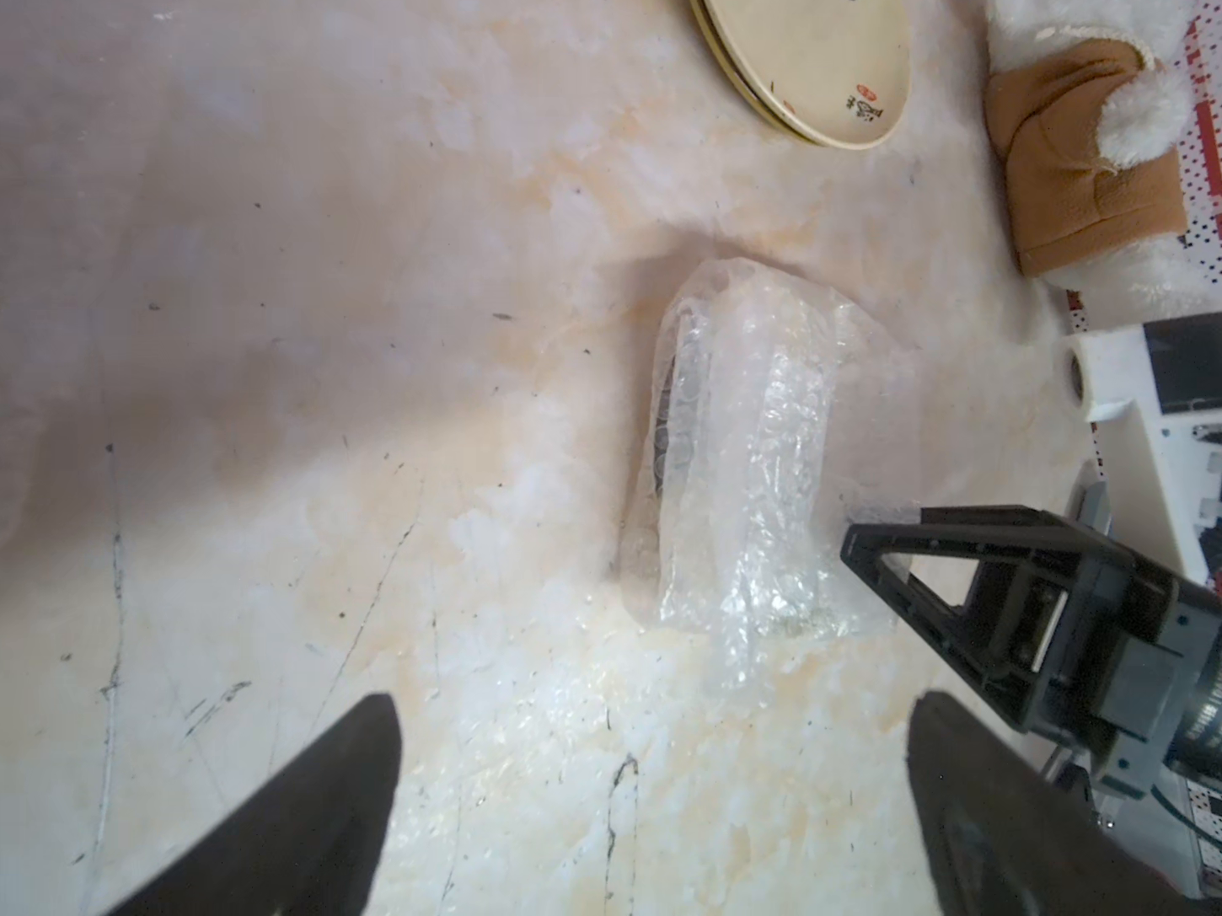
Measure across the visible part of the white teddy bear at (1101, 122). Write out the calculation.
Actual size ≈ 12.3 cm
Opposite edges: (988, 130), (1192, 116)
Size in pixels = √((1192 - 988)² + (130 - 116)²) = 204 px
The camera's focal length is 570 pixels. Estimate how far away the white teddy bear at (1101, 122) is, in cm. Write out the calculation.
Distance from the camera = focal length · actual size / size in pixels = 570 · 12.3 / 204 = 34.4 cm
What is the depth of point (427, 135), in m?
0.188
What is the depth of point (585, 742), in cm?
20.5
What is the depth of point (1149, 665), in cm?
16.8
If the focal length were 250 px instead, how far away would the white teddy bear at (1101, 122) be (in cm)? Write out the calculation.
Distance from the camera = focal length · actual size / size in pixels = 250 · 12.3 / 204 = 15.1 cm
